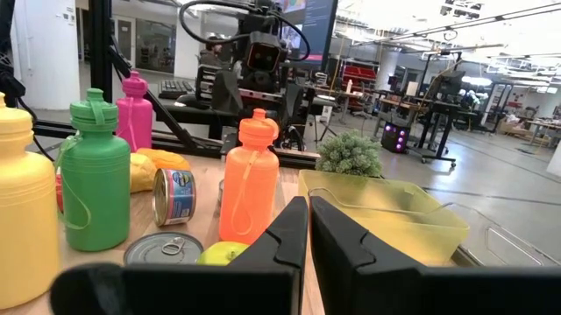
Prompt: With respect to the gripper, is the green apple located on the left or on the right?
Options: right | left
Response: left

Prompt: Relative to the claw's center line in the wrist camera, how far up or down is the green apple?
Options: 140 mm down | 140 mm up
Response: 140 mm down

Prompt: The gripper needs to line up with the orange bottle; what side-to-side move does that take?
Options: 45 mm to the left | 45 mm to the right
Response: 45 mm to the left

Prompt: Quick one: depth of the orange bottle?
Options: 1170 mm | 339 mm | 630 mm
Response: 339 mm

